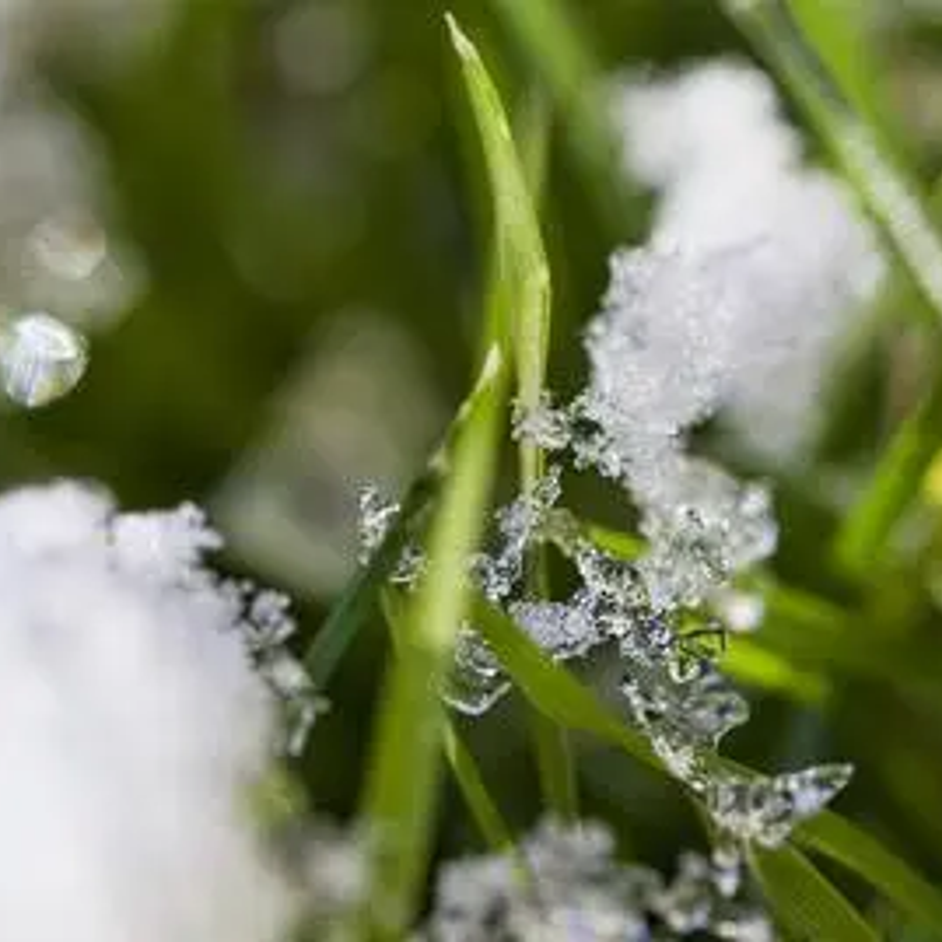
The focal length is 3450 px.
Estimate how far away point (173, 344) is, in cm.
20.1
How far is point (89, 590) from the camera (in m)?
0.130
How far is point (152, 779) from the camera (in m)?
0.123
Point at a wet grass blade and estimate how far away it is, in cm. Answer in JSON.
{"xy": [421, 670], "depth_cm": 12.3}
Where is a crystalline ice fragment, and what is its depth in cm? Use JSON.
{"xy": [772, 800], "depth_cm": 13.3}
